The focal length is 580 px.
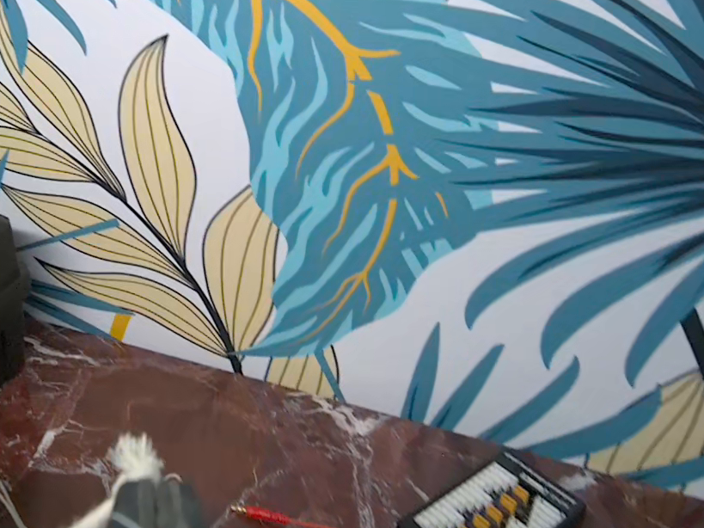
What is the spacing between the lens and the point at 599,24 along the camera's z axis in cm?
51.5

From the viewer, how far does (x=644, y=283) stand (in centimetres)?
59.8

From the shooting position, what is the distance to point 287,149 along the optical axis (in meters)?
0.567

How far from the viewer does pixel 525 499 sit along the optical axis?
1.870ft

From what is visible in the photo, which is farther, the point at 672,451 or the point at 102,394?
the point at 672,451

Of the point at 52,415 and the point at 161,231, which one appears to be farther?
the point at 161,231

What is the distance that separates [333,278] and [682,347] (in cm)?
28.2

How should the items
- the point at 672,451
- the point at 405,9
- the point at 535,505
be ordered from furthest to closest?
the point at 672,451, the point at 535,505, the point at 405,9

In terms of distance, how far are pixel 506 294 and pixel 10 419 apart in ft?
1.596

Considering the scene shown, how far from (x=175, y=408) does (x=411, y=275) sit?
264 mm

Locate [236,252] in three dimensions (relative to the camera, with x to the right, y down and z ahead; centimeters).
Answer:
(-12.1, -1.0, 61.4)

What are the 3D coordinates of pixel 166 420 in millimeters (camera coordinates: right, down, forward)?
(-183, 147, 575)

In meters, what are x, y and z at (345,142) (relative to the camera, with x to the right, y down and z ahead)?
(-0.008, -0.106, 0.562)

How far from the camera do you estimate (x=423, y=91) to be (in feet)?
1.771

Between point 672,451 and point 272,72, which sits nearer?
point 272,72

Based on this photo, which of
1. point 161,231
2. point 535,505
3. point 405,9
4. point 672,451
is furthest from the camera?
point 672,451

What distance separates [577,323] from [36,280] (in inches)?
22.22

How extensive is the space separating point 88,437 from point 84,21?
1.273ft

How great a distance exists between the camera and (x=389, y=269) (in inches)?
24.03

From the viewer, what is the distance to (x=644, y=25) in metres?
0.514

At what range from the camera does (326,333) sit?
2.110 ft

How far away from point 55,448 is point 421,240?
15.39 inches

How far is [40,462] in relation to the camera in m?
0.497
